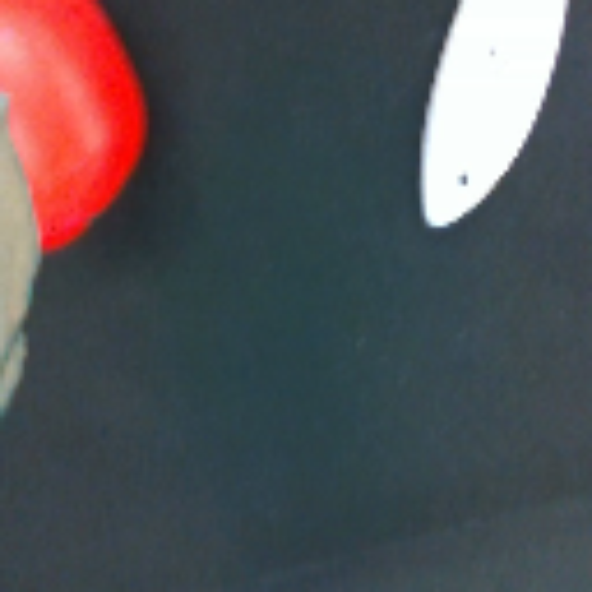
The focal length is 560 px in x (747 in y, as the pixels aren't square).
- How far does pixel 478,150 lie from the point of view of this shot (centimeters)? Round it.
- 20 centimeters.
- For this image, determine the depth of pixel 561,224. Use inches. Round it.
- 9 inches.
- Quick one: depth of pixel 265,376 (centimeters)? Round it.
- 24 centimeters.
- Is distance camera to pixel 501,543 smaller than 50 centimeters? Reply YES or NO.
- YES.
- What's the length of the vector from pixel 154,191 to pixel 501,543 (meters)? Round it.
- 0.19 meters.
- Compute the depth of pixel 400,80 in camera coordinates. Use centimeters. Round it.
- 20 centimeters.
